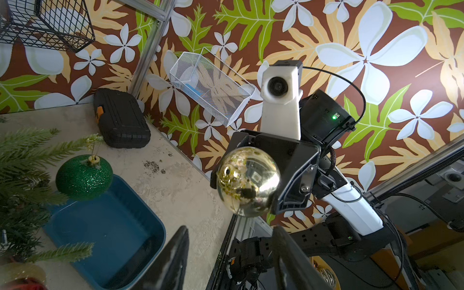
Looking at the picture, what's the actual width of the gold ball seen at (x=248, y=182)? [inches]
I'd say 1.9 in.
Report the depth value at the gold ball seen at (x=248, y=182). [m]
Estimated at 0.121 m.
